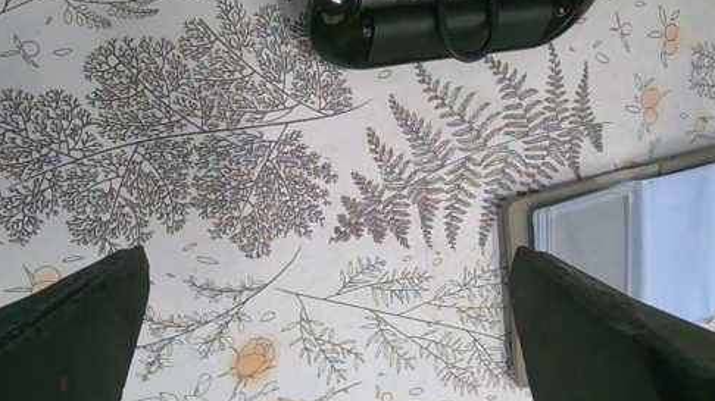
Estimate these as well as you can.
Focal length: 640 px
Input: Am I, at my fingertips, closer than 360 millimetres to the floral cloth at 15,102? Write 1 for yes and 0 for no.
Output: 1
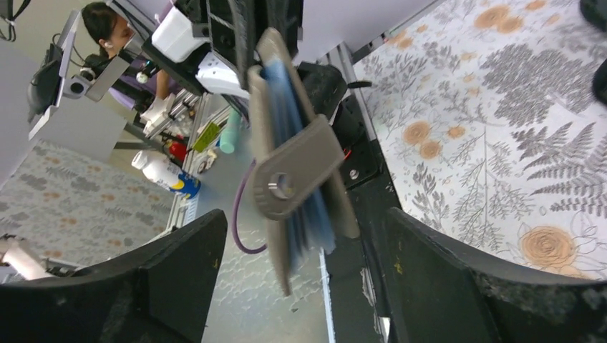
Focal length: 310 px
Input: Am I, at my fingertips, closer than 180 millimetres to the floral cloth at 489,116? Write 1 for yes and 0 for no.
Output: 0
